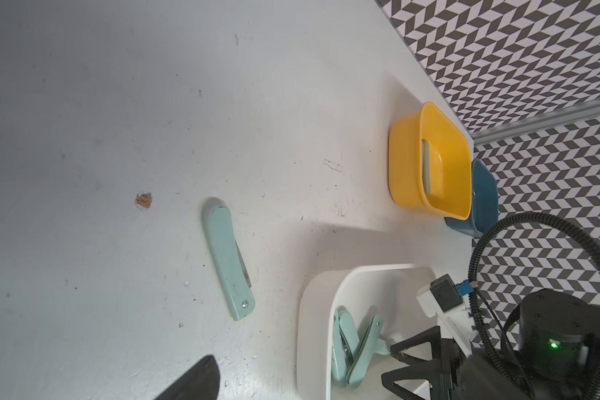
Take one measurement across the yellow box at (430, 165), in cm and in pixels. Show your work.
True span ≈ 17.7 cm
Endpoints: (430, 102), (430, 213)
Span in the image = 213 - 102 = 111 px
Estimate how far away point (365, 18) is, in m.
0.40
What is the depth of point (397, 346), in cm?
35.7
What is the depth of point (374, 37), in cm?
41.7
